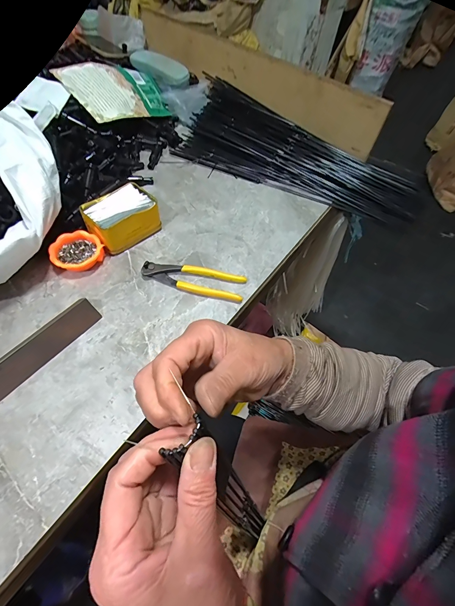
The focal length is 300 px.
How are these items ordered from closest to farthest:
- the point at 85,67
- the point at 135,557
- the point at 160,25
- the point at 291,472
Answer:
the point at 135,557 → the point at 291,472 → the point at 85,67 → the point at 160,25

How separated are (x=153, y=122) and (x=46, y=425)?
2.359ft

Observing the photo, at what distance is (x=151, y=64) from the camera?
0.792m

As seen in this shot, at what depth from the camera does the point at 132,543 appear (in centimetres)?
15.8

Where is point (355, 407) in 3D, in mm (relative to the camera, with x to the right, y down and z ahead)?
(140, 114, 329)

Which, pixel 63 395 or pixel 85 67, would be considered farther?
pixel 85 67

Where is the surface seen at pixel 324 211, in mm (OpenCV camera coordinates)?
(197, -186, 613)

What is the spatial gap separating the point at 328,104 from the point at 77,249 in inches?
25.24

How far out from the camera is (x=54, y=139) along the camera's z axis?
1.901 ft

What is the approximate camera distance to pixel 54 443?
1.141ft

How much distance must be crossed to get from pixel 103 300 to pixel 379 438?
0.399 metres

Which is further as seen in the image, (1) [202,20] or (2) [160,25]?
(1) [202,20]

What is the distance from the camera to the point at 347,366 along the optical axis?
33.0 centimetres

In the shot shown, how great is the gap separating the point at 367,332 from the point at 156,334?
1387 mm

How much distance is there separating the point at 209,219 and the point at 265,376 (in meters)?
0.422

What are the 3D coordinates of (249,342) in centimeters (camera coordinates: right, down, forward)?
(1.7, 3.2, 24.2)

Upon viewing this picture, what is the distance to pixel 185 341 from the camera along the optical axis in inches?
8.59

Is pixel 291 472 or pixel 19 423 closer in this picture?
pixel 19 423

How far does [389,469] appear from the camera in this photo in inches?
9.44

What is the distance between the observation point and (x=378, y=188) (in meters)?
0.647

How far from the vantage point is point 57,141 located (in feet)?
1.907

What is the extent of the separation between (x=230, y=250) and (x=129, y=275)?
179mm

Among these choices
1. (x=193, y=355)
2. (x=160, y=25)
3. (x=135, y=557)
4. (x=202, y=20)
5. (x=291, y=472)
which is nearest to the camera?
(x=135, y=557)
